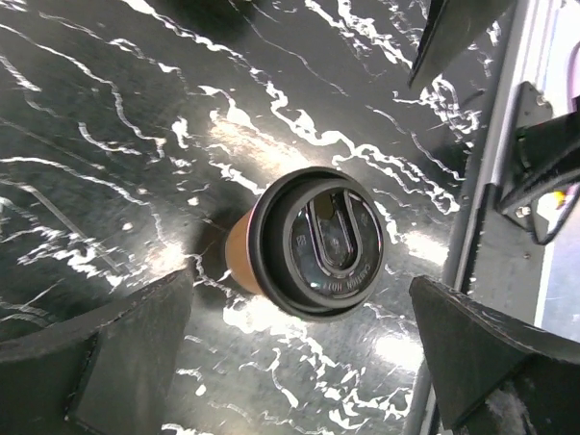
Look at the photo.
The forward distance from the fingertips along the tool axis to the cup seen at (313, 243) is 4 cm.
